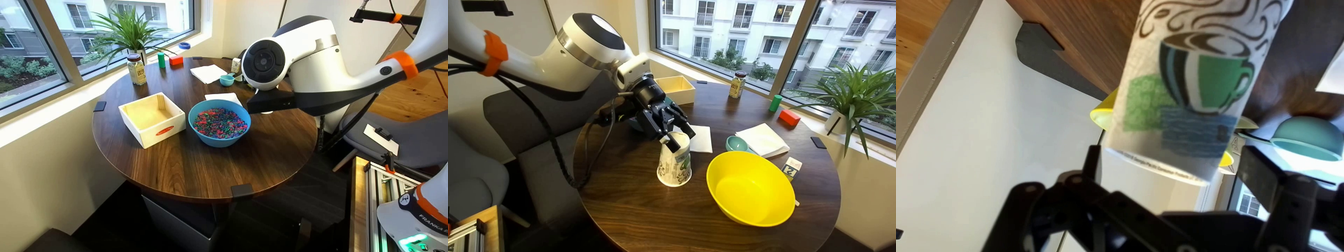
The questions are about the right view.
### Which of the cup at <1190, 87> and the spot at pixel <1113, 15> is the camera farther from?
spot at pixel <1113, 15>

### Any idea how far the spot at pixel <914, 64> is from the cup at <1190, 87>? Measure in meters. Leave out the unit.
1.78

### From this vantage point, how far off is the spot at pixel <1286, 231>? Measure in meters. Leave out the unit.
0.08

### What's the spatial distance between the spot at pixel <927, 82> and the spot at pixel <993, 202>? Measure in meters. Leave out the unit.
0.75

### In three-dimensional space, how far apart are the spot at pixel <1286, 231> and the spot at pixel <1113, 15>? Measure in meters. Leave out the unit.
0.20

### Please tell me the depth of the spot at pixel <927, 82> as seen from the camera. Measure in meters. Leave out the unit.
1.40

